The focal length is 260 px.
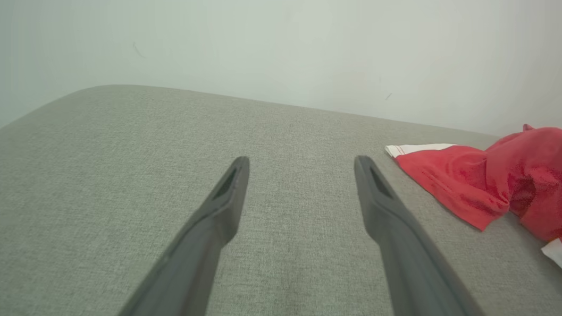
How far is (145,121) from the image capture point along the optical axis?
0.342 m

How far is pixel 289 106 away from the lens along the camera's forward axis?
45.2cm

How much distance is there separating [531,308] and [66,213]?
1.259ft

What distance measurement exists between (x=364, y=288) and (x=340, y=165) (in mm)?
142

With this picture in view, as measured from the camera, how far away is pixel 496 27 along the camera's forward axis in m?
0.515

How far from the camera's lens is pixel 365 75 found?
582mm

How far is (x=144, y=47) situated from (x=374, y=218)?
640 mm

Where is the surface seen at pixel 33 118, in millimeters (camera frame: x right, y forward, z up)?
(-328, 348, 53)

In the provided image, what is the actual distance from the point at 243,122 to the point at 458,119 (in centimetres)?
57.6

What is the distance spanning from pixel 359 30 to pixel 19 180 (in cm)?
58.3

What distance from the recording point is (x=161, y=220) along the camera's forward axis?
217 mm

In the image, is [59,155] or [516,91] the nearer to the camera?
[59,155]

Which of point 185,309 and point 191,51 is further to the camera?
point 191,51

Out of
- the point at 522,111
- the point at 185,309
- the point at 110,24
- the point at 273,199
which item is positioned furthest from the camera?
the point at 522,111

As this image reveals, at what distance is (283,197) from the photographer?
0.812 ft

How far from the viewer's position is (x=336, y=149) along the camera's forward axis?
1.076 ft

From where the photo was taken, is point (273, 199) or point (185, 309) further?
point (273, 199)

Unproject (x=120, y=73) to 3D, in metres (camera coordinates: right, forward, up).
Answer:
(-0.363, 0.598, 0.193)

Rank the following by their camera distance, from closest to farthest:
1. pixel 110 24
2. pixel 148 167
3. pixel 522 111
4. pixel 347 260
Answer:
pixel 347 260 → pixel 148 167 → pixel 110 24 → pixel 522 111

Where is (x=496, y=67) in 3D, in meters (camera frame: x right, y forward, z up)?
(0.507, 0.557, 0.214)

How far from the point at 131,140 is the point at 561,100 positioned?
3.114ft

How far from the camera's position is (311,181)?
269 mm

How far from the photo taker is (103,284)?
176 millimetres
